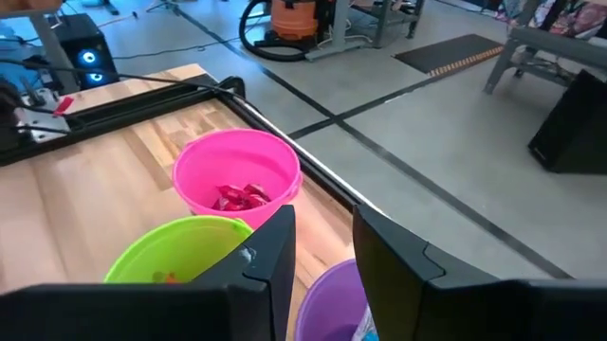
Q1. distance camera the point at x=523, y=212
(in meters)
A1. About 1.647 meters.

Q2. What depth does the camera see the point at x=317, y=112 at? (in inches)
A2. About 89.2 inches.

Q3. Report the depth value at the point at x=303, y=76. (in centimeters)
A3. About 268.7 centimeters.

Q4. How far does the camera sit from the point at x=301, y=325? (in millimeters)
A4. About 237 millimeters.

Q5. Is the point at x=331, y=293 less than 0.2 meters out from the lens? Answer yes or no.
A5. No.

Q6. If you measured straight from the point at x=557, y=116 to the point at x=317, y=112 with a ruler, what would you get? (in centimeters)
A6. About 147.9 centimeters.

